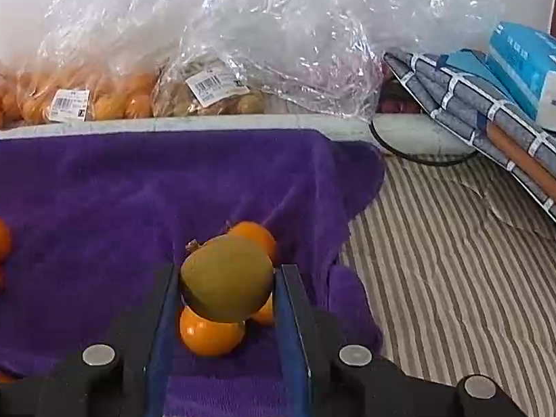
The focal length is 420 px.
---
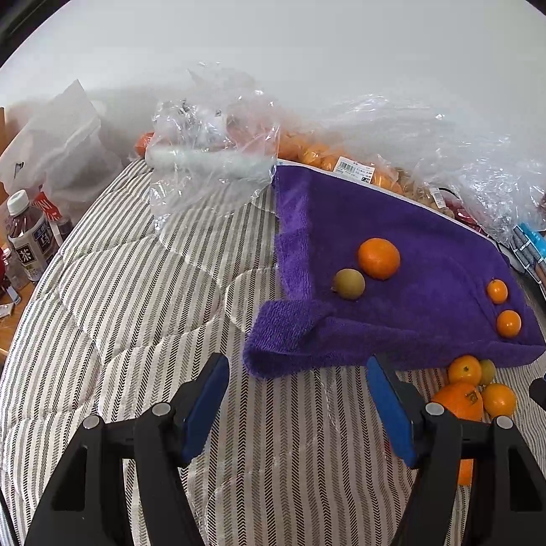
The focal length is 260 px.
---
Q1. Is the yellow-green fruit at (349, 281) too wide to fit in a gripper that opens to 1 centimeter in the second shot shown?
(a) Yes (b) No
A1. a

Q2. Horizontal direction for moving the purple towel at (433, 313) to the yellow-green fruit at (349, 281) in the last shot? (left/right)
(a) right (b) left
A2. b

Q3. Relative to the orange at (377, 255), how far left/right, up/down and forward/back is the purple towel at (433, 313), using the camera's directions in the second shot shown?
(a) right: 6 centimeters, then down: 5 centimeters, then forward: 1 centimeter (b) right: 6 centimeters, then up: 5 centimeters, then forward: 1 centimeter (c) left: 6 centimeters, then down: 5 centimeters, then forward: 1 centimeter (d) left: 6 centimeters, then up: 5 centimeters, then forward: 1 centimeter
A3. a

